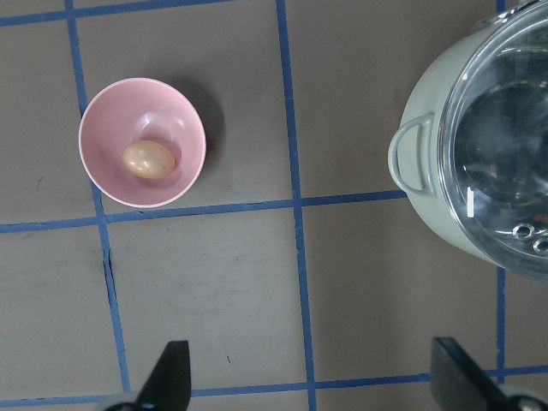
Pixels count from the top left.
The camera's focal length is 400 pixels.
[request] Scanning the picture right to left like Arabic text, which would you reach first, the lid or the egg near (147,158)?
[reply] The lid.
[request] Which half of the picture (left or right) would you mask so that the lid disappears?
[reply] Right.
